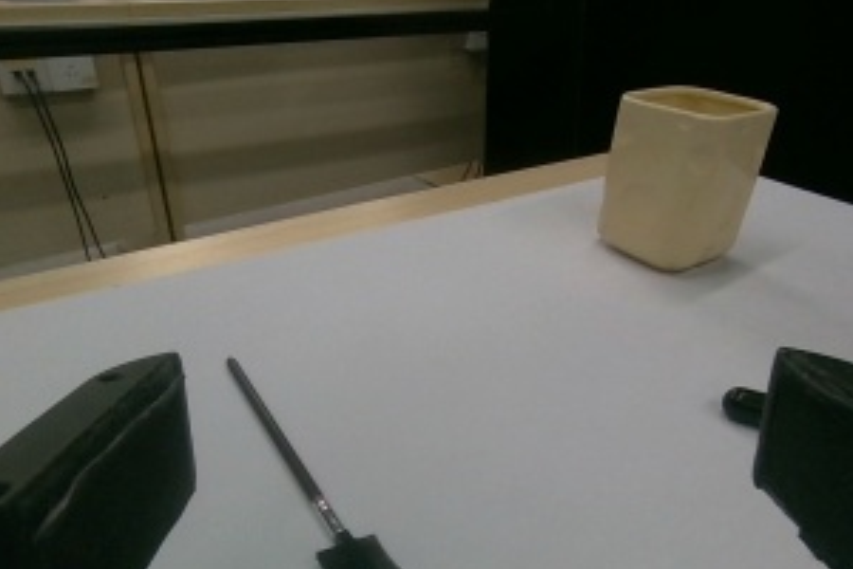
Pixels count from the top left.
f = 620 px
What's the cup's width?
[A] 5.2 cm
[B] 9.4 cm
B
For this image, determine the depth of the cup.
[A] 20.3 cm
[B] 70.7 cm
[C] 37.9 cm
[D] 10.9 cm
C
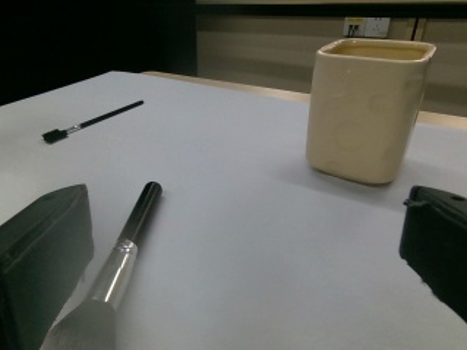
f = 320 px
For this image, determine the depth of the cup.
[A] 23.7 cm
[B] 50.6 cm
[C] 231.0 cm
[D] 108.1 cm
A
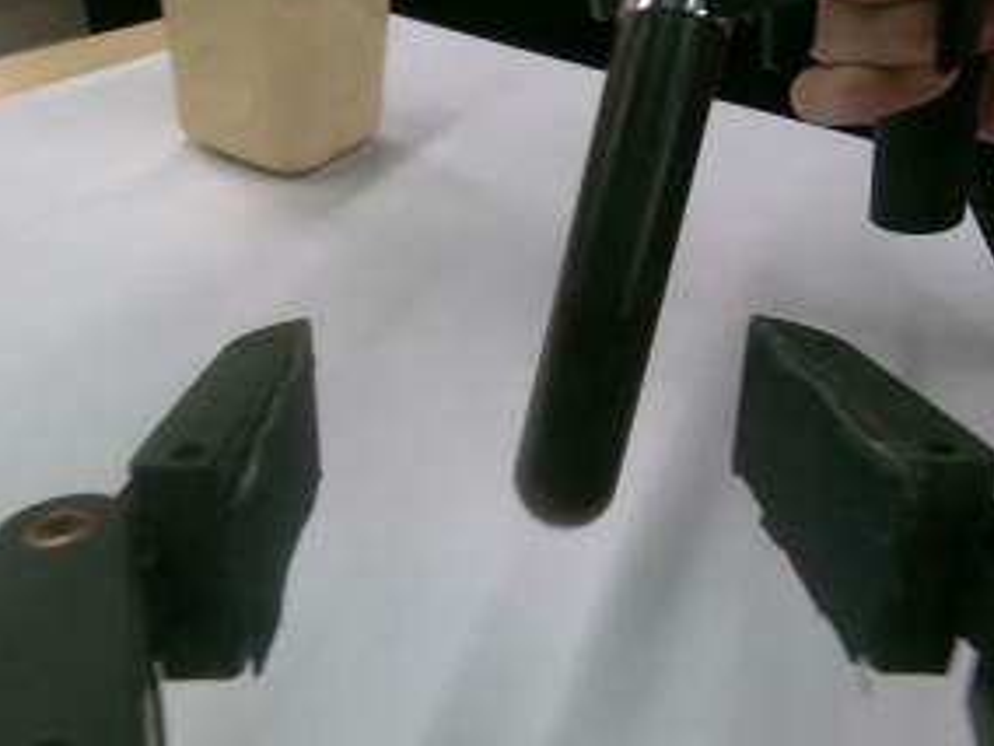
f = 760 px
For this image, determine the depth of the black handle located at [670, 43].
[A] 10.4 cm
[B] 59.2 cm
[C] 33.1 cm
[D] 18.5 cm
A
